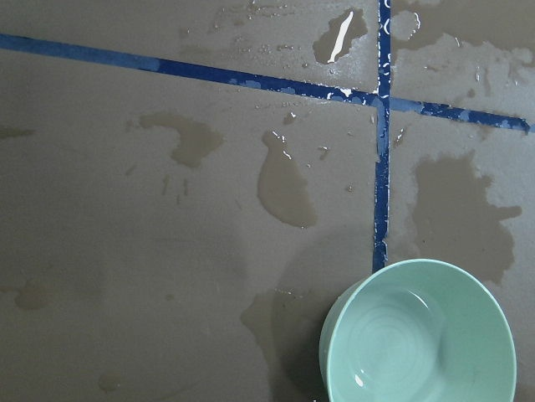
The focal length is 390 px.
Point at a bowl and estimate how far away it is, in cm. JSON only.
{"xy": [416, 332], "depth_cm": 26.2}
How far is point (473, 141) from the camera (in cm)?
29.8
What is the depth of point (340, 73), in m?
0.281
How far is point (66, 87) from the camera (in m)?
0.240
